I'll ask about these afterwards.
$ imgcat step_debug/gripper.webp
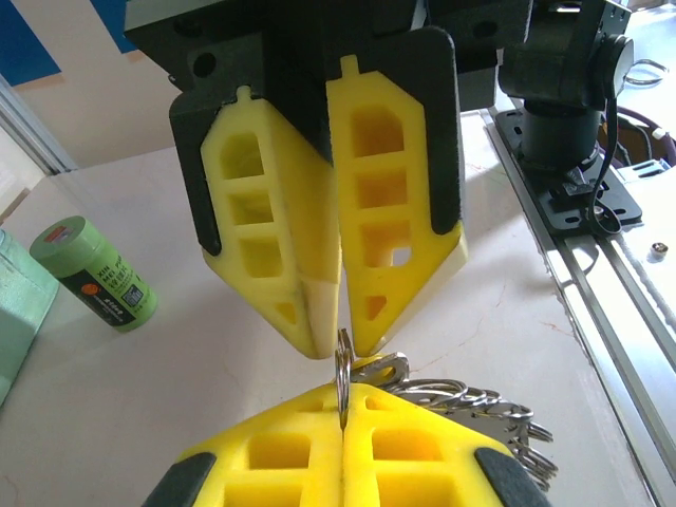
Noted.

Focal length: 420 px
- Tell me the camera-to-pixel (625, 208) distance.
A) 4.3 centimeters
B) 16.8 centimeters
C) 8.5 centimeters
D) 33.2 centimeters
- D
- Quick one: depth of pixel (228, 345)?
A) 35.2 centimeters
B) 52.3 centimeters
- A
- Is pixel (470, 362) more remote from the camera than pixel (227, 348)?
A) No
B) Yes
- A
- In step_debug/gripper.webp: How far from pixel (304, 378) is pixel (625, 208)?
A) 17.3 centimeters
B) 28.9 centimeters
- B
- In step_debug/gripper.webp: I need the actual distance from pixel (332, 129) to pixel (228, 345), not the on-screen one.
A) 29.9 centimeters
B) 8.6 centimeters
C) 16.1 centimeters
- A
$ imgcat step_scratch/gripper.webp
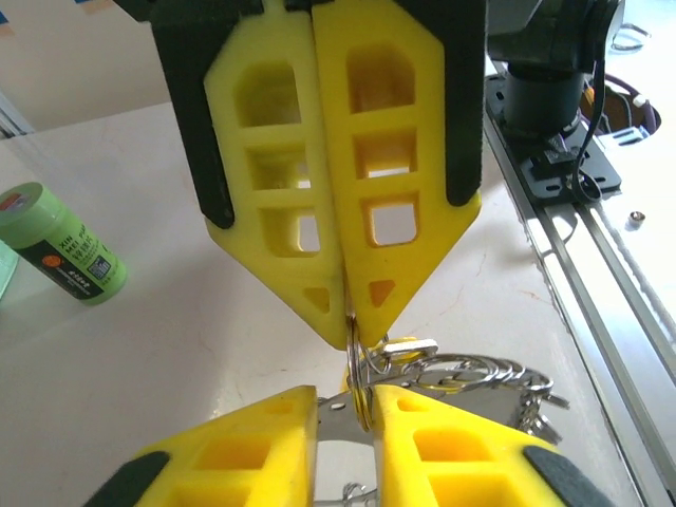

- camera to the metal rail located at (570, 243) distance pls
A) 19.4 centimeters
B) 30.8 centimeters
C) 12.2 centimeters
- B
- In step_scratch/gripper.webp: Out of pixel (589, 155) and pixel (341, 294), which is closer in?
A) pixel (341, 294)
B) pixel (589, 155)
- A
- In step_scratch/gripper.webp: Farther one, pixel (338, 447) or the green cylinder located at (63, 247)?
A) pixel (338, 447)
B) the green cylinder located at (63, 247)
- B
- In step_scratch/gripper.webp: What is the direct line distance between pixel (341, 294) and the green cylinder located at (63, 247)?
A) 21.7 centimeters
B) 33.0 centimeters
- B
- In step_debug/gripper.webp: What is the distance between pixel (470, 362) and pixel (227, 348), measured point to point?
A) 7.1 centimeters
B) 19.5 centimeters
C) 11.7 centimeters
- B
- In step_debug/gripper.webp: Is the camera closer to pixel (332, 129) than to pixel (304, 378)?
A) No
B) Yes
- B
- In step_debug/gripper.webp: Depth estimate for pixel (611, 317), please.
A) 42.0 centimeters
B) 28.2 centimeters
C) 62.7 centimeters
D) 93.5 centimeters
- B
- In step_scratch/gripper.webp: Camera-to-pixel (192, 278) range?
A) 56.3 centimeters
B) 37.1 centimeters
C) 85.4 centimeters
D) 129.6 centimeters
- B
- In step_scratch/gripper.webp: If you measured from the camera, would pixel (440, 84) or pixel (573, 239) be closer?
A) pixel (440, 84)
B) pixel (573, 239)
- A
